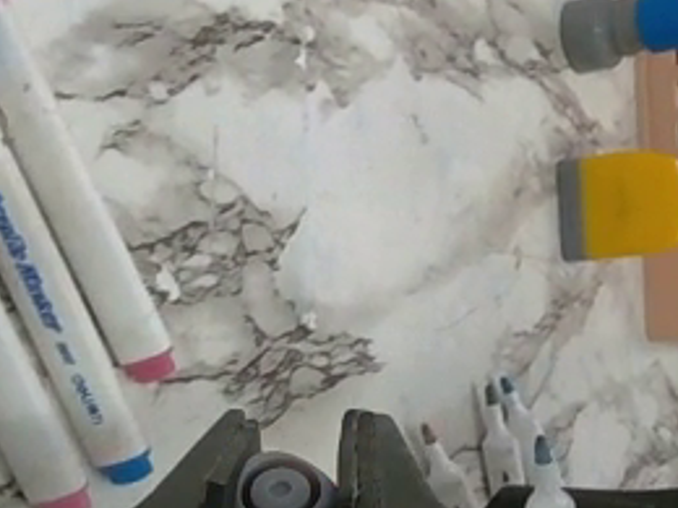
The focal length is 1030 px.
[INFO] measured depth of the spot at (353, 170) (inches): 12.4
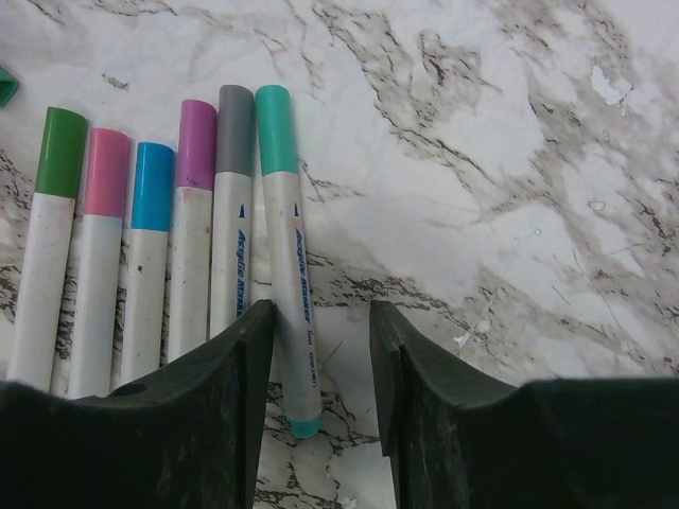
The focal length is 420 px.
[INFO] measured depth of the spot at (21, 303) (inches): 5.6
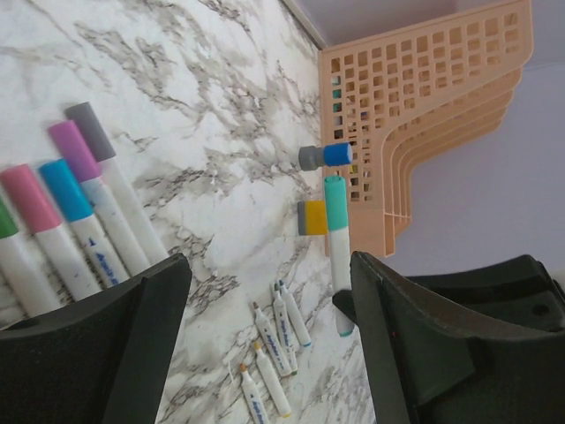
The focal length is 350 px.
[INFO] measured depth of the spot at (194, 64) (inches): 10.8
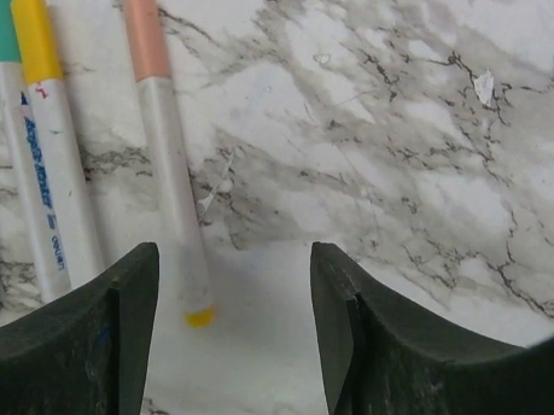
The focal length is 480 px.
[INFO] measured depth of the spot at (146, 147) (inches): 7.0
